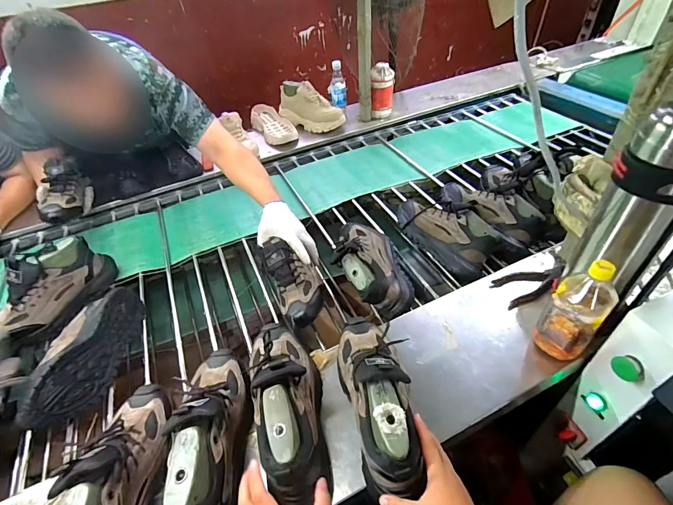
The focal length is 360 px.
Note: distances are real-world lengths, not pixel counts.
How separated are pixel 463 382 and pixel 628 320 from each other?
0.282 metres

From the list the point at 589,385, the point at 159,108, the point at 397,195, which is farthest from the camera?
the point at 397,195

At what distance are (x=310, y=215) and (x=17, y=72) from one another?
0.763m

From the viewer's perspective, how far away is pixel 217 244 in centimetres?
106.5

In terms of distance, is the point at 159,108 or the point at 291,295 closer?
the point at 291,295

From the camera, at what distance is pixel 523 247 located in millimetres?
887

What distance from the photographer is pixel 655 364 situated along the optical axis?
54.7cm

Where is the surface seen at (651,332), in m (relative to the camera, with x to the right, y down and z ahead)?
(0.475, 0.121, 0.543)

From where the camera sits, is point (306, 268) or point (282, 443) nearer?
point (282, 443)

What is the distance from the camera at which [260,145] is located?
1411 mm

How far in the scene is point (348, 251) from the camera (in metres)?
0.818

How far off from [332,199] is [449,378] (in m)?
0.671

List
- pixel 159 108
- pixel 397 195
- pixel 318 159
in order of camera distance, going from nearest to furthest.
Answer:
pixel 159 108 < pixel 397 195 < pixel 318 159

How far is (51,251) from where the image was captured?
87.2 centimetres

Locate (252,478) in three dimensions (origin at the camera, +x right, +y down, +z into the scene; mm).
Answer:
(-103, 280, 444)

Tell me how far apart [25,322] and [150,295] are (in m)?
0.474

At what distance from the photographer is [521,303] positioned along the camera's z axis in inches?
30.72

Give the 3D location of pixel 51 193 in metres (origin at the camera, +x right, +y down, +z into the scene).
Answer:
(-0.856, -0.176, 1.079)

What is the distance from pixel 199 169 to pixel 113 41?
0.442 m

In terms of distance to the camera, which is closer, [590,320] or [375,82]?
[590,320]

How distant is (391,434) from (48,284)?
0.872 m

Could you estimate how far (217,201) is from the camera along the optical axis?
1.247 metres

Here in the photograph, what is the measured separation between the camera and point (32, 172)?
4.156ft
